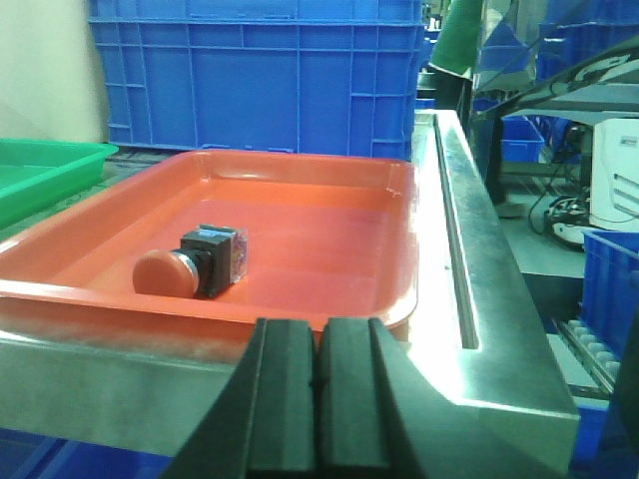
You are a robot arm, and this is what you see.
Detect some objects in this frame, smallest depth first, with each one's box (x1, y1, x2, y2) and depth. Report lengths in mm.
1. orange and black object: [133, 225, 237, 298]; 290 mm
2. orange plastic tray: [0, 151, 417, 338]; 408 mm
3. green plastic tray: [0, 139, 118, 228]; 565 mm
4. blue plastic crate: [91, 19, 424, 160]; 593 mm
5. blue plastic crate: [581, 231, 639, 357]; 786 mm

